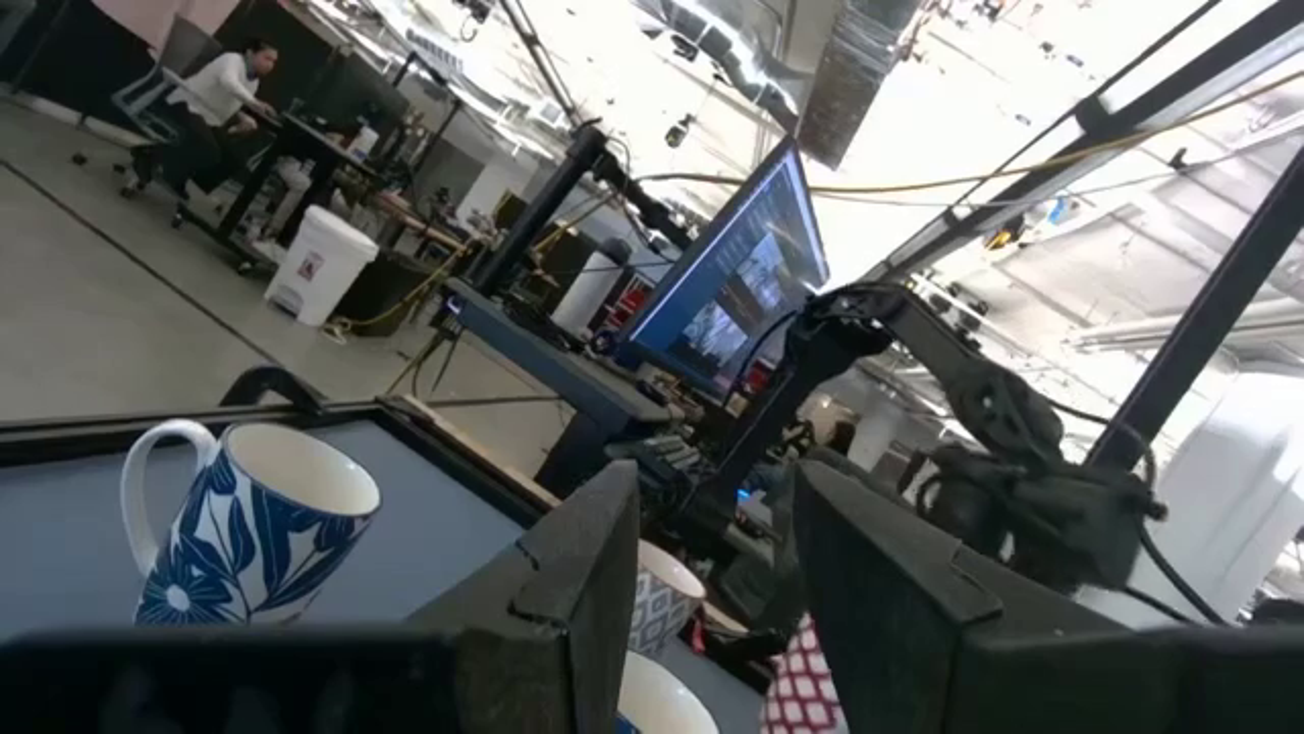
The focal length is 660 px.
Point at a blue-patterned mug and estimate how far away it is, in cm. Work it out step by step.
Pixel: (282, 498)
Endpoints: (125, 521), (367, 521)
Size in the image = 367 - 125 = 242 px
Actual size ~ 11.0 cm
Distance from the camera = focal length * actual size / size in the image = 660 * 11.0 / 242 = 30.0 cm
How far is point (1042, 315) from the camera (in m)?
4.384
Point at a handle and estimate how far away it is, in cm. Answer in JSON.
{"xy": [133, 512], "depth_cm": 30.9}
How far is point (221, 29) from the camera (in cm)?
372.5
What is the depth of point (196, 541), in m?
0.285
